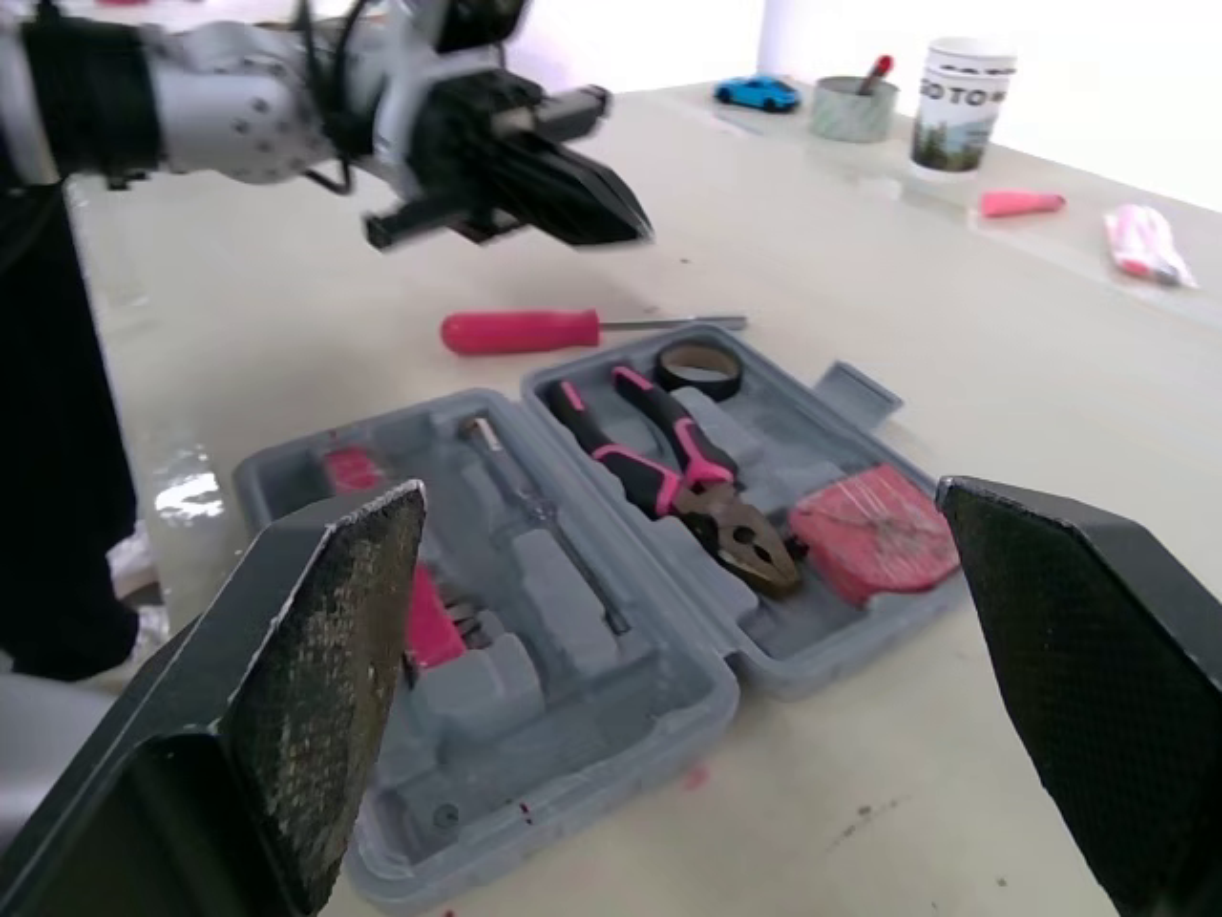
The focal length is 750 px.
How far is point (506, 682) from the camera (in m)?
0.23
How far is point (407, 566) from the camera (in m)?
0.10
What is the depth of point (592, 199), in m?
0.27
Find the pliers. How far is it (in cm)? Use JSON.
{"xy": [732, 530], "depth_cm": 27.8}
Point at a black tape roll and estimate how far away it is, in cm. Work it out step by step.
Position in the image: (707, 367)
Edges: (658, 360), (742, 377)
Span in pixels = √((742 − 658)² + (377 − 360)²) = 86 px
Actual span ≈ 4.1 cm
Depth = focal length × actual span ÷ span in pixels = 750 × 4.1 ÷ 86 = 35.8 cm
